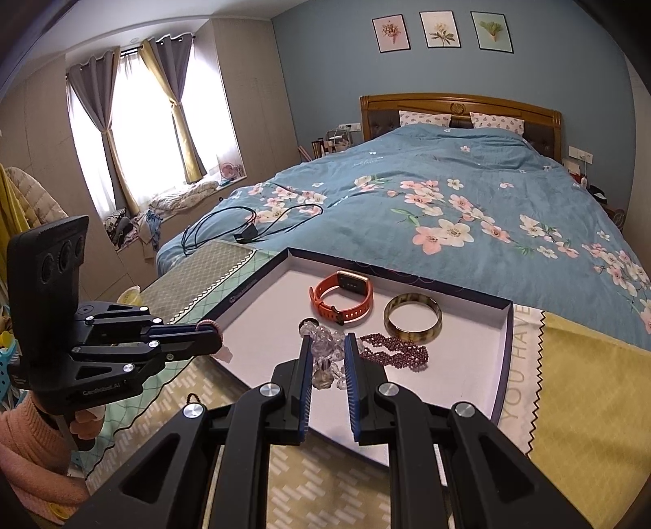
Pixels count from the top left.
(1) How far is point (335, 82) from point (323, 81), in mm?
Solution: About 153 mm
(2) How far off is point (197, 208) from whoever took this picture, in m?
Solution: About 1.949 m
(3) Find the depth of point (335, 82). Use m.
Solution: About 1.929 m
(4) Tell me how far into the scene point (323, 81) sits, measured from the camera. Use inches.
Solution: About 77.9 in
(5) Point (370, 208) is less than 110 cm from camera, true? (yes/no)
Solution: Yes
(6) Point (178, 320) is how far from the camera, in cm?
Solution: About 31.3 cm
